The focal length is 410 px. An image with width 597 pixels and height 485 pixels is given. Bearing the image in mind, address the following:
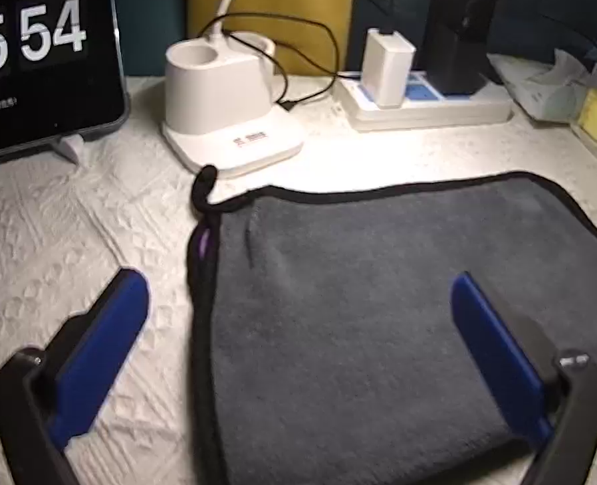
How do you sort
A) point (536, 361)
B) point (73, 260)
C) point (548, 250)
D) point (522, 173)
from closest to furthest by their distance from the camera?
point (536, 361)
point (73, 260)
point (548, 250)
point (522, 173)

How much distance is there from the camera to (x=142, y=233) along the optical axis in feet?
0.798

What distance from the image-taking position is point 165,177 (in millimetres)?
279

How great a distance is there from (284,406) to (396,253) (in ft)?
0.386

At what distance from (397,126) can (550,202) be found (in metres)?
0.153

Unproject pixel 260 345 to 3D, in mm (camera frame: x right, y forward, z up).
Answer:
(-18, 193, -50)

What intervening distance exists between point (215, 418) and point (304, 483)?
0.046 m

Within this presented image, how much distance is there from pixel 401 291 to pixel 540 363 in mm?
152

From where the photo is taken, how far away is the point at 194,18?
0.317 meters

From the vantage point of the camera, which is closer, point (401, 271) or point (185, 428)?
point (185, 428)

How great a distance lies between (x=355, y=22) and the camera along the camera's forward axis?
383 millimetres

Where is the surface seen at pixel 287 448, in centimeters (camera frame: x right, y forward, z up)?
(-0.4, 15.4, -8.6)

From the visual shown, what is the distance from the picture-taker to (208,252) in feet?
0.753

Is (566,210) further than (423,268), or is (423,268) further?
(566,210)

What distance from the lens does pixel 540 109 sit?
0.366 m

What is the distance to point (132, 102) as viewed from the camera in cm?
33.6

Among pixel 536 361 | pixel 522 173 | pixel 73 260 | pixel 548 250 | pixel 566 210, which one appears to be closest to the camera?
pixel 536 361

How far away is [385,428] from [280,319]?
7.6 cm

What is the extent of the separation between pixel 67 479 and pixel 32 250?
0.216 m

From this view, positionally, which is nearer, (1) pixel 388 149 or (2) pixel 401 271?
(2) pixel 401 271

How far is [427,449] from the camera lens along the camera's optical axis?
0.498ft

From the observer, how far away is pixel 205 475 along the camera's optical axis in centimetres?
15.7

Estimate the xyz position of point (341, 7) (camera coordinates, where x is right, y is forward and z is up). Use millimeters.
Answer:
(38, 311, 202)
